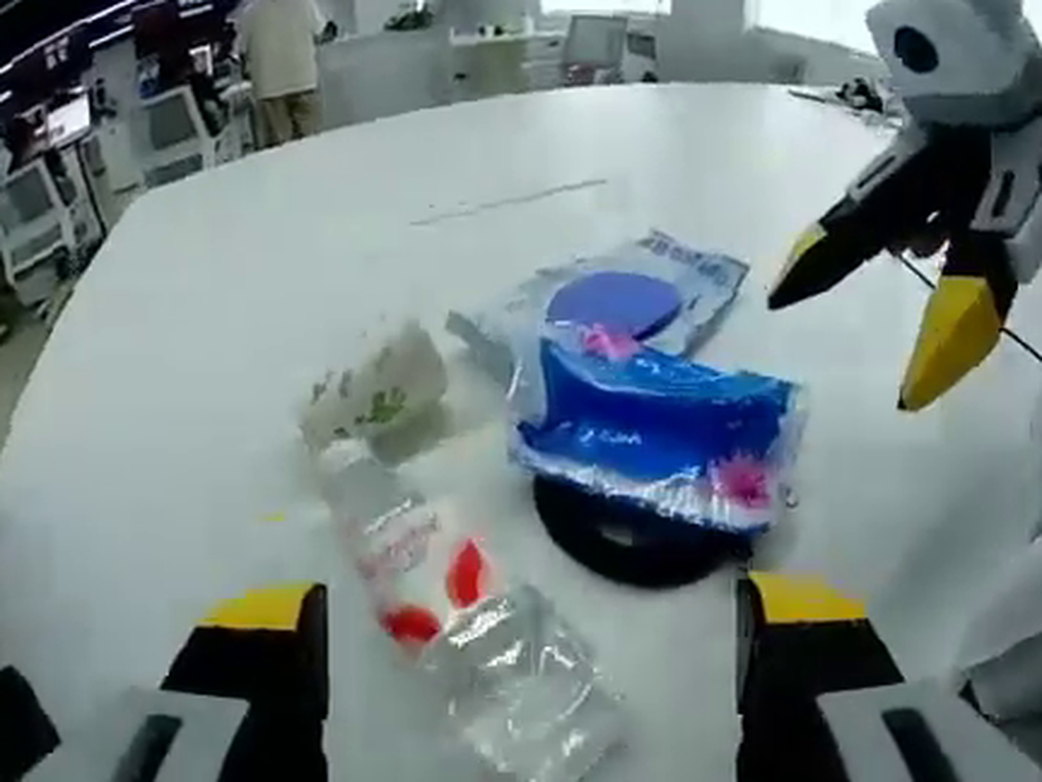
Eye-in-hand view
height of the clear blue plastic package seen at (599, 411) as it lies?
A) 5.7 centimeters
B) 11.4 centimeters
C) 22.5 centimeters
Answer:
A
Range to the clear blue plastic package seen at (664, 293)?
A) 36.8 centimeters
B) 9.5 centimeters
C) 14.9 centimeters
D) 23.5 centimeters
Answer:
A
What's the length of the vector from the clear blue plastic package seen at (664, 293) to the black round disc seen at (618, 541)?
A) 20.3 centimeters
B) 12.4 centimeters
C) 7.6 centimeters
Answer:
A
